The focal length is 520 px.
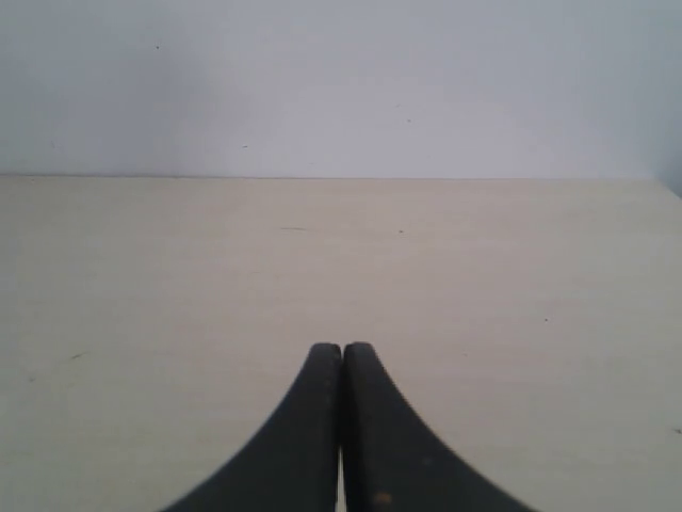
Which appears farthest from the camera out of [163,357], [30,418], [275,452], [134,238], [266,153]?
[266,153]

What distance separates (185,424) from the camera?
1.162 feet

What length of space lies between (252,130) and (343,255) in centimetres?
23.6

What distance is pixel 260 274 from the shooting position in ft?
1.666

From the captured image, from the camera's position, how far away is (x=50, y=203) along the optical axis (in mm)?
640

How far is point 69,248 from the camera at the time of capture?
0.549 metres

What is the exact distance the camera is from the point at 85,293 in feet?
1.571

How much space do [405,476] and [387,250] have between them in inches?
18.94

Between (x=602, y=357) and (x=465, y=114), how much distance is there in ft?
1.140

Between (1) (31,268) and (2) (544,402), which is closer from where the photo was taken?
(2) (544,402)

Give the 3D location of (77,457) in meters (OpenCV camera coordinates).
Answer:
(-0.164, 0.138, 0.332)

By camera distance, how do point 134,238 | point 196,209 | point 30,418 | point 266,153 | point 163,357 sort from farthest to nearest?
point 266,153
point 196,209
point 134,238
point 163,357
point 30,418

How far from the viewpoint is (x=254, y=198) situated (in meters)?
0.651

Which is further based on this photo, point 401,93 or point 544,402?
point 401,93

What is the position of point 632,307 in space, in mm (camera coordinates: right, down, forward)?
(257, 63, 464)

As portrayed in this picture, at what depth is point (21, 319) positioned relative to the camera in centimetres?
44.7

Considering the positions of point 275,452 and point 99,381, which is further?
point 99,381

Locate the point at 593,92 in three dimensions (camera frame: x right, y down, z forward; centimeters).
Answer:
(30.3, -17.2, 63.2)

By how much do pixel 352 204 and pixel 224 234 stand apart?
16.0cm

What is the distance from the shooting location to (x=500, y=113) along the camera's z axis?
65.1cm

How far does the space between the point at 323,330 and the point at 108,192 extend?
1.256 ft

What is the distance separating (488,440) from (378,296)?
167mm

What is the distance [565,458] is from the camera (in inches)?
13.06
